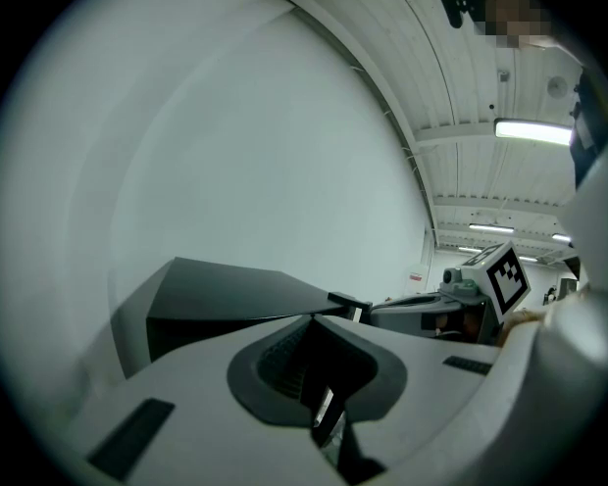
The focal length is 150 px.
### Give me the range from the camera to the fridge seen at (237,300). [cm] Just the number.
21

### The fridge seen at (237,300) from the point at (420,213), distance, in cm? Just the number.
313

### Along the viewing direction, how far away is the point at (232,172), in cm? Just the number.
44

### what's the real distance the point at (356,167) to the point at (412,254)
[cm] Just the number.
198

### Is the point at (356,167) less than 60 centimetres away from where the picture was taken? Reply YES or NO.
NO

